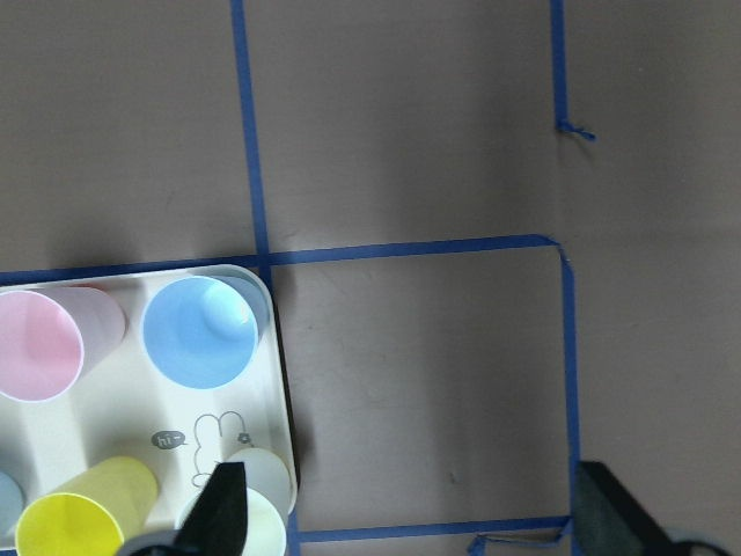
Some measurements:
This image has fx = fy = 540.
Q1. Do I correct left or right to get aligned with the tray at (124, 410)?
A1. Left, that's it.

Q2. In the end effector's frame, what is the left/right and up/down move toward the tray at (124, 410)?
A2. Go 21.3 cm left and 7.6 cm down.

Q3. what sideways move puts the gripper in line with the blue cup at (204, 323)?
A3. About 13.9 cm left, I think.

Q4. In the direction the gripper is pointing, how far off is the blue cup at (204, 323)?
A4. Around 24.0 cm to go.

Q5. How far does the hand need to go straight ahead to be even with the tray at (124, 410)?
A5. Roughly 26.5 cm ahead of the tips.

